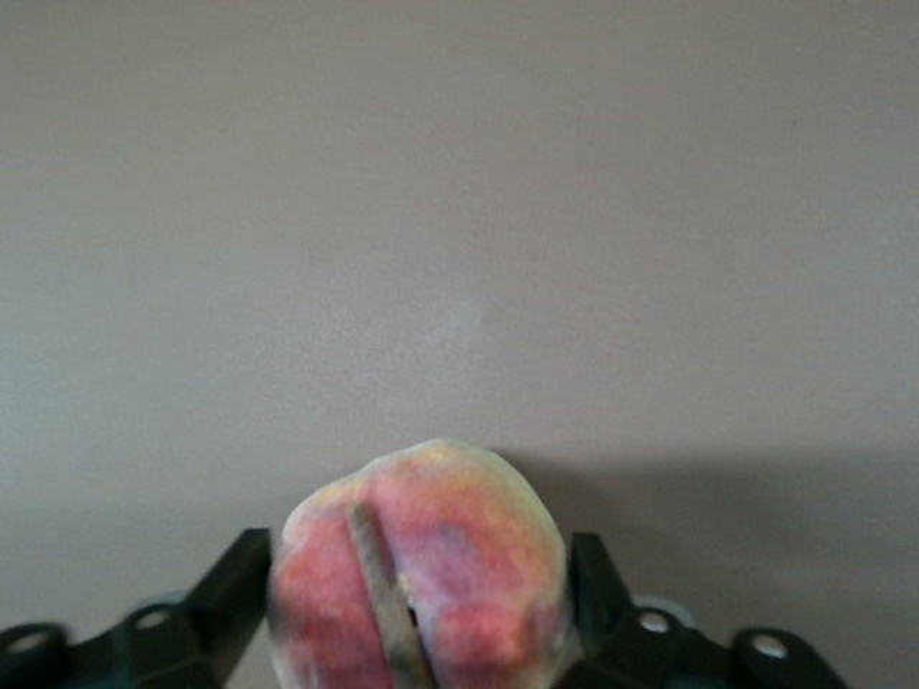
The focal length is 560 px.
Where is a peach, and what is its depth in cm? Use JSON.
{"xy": [470, 537], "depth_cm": 12.7}
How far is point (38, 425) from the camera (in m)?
0.211
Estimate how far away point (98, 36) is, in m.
0.229
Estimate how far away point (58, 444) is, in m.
0.208
